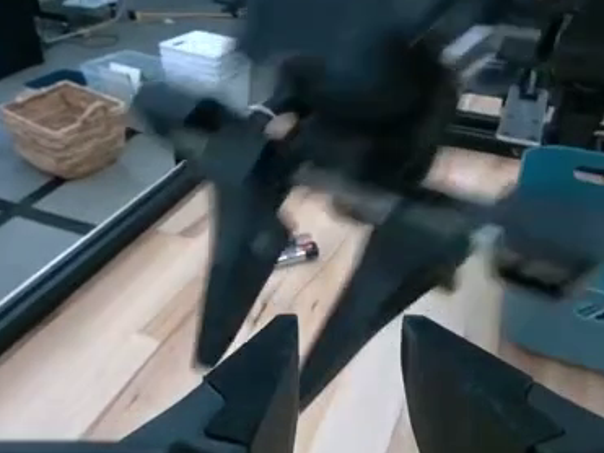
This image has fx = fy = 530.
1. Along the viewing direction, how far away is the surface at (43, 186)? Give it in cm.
Roughly 252.8 centimeters.
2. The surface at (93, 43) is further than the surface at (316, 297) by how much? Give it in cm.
I'd say 377.5 centimeters.
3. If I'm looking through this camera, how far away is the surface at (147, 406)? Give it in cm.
Depth: 35.0 centimeters.
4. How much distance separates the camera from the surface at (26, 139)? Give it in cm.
About 263.9 centimeters.
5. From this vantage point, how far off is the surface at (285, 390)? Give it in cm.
It's roughly 8.0 centimeters from the lens.
